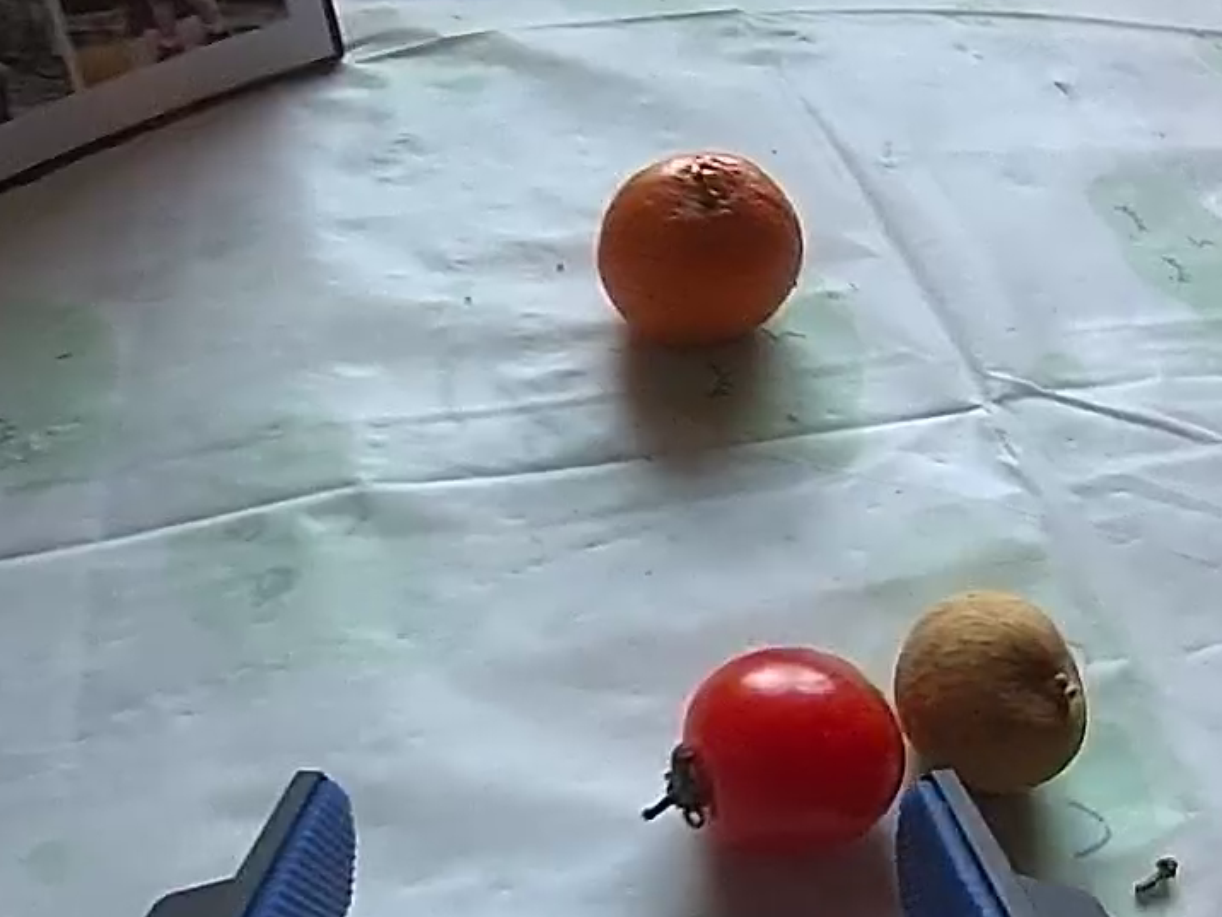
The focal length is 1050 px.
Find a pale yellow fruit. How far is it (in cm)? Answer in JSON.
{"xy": [983, 675], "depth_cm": 12.8}
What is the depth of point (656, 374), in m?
0.198
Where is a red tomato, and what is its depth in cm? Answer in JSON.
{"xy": [794, 745], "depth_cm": 12.3}
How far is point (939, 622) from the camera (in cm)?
13.6
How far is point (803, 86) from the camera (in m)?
0.276
